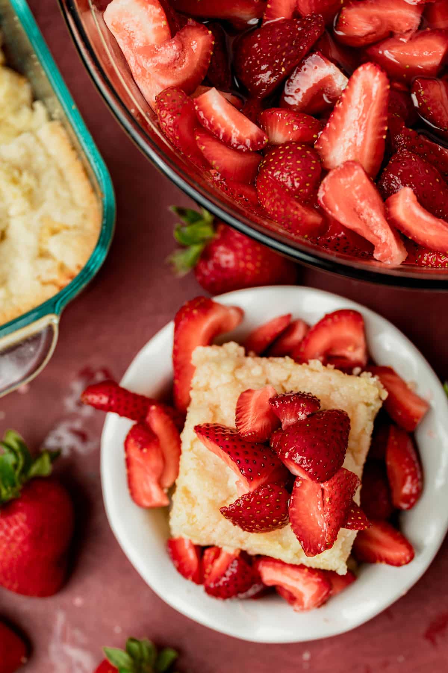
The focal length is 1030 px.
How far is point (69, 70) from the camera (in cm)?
44.6
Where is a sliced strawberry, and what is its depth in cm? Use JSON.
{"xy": [358, 122], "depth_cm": 32.6}
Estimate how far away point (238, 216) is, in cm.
33.6
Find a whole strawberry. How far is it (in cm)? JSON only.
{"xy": [225, 256], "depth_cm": 42.4}
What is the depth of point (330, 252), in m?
0.337
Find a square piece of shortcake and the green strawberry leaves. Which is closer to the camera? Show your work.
Square piece of shortcake: at (220, 480), depth ~ 38.6 cm
Green strawberry leaves: at (190, 238), depth ~ 42.6 cm
Depths: 38.6 < 42.6
Closer to the camera: square piece of shortcake
